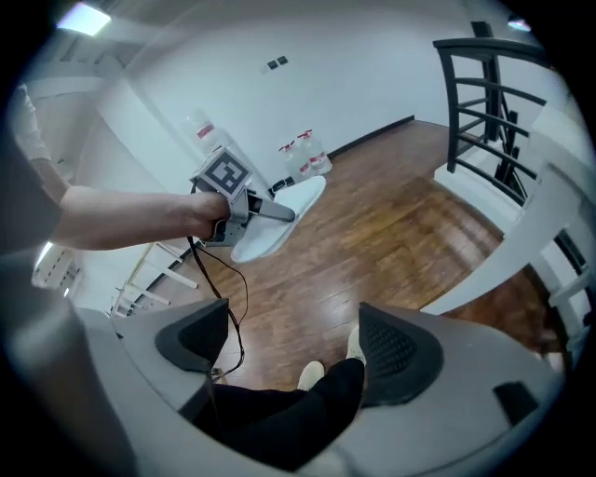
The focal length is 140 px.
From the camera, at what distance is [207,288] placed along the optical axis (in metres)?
1.435

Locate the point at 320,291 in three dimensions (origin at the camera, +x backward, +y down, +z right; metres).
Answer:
(-0.834, 0.356, 0.158)

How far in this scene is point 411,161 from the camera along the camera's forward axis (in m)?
1.110

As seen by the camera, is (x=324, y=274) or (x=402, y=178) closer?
(x=324, y=274)

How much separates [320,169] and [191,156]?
167.3 cm

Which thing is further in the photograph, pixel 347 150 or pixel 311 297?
pixel 347 150

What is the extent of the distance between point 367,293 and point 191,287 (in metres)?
2.094

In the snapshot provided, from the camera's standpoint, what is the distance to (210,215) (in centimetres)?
20.1

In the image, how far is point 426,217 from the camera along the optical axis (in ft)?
2.458

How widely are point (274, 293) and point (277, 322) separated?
0.211 meters

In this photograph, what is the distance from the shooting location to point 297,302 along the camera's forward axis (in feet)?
2.812

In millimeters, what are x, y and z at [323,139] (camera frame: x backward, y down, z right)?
(-1706, -1317, 388)

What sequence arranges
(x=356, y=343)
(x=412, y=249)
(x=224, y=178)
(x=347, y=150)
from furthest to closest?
(x=347, y=150) > (x=412, y=249) > (x=356, y=343) > (x=224, y=178)

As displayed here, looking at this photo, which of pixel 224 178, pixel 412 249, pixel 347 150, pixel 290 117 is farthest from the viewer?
pixel 347 150

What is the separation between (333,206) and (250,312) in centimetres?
114.5

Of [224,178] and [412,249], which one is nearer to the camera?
[224,178]

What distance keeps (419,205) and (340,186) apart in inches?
30.46

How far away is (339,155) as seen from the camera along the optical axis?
6.130 feet

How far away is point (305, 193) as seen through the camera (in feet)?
1.077

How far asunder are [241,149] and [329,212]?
1.388m

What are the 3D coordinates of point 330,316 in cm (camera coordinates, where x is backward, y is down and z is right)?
(-71.3, 46.2, 19.5)

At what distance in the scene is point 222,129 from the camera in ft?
4.475

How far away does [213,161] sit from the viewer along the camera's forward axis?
18.1cm
